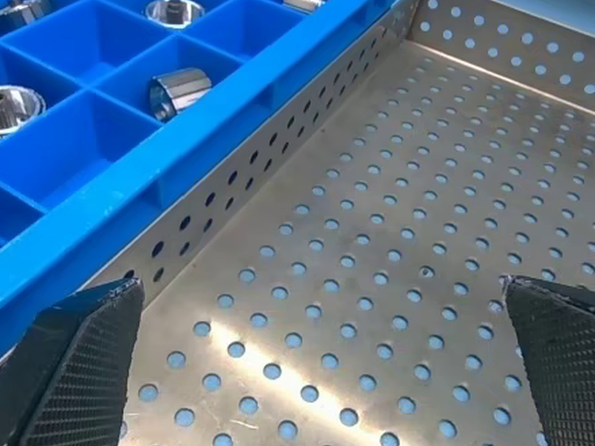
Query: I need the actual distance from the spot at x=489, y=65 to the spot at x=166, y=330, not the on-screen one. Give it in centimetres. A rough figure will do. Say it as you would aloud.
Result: Twenty-eight centimetres
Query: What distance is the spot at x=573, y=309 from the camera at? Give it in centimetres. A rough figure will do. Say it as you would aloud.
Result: Eight centimetres
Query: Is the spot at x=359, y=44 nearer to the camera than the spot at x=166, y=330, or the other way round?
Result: The spot at x=166, y=330
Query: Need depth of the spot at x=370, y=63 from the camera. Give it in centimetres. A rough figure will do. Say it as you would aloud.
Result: Thirty-three centimetres
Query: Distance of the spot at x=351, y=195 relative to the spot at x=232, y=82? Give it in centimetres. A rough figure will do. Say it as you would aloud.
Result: Nine centimetres
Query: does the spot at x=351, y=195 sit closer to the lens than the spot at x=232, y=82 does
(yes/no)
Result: No
